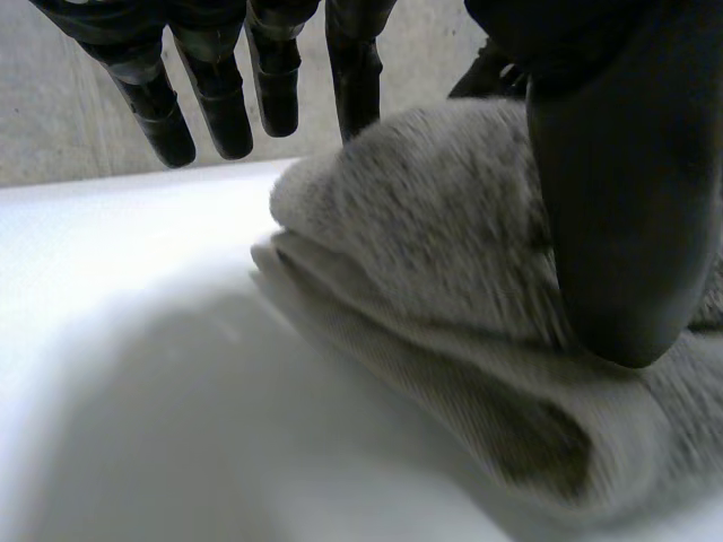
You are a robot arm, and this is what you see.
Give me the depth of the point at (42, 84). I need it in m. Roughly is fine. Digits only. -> 0.52
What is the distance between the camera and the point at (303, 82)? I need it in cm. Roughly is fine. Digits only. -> 68
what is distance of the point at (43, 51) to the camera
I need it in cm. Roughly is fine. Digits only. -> 52
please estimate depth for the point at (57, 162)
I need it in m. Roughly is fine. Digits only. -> 0.54
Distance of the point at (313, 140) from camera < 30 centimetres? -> no
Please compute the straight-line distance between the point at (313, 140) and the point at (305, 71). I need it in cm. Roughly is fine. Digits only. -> 10
